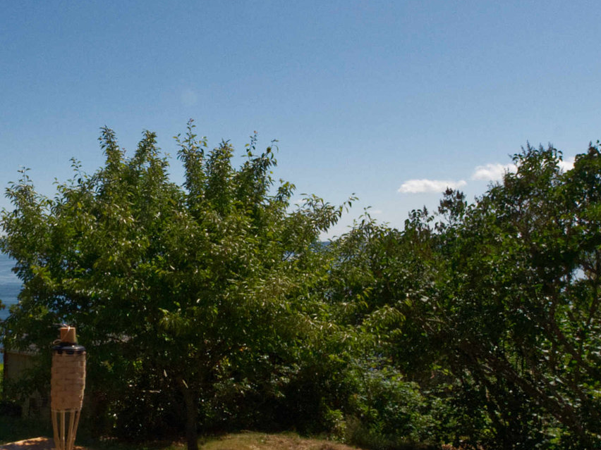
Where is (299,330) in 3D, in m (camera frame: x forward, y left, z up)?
(8.92, 0.12, -1.32)

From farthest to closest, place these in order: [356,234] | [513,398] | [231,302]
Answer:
[356,234]
[513,398]
[231,302]

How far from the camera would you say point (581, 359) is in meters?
9.12

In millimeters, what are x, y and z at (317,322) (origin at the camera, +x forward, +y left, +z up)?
(9418, -94, -1277)

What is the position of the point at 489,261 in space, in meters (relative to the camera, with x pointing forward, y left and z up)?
(8.85, -1.97, -0.43)

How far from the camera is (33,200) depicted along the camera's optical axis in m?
10.6

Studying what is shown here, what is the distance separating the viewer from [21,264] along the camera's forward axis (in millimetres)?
10464

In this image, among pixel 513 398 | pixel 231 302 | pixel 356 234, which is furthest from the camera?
pixel 356 234

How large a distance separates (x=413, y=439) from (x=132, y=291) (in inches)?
215

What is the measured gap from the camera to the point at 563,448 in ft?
31.6

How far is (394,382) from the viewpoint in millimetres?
11511

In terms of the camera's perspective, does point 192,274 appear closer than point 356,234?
Yes

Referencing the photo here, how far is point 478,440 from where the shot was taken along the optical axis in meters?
10.9

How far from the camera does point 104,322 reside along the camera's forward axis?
8835 mm

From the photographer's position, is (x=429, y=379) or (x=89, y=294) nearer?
(x=89, y=294)

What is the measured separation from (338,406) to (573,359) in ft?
16.1

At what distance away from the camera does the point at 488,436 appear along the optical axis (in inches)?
425

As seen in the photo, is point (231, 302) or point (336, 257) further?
point (336, 257)

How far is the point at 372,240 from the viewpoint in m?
9.98

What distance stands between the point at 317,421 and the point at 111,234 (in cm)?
596

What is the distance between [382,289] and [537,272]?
5.72ft

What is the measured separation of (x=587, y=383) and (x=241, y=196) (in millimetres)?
5001

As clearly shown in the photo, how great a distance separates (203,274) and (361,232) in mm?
4236
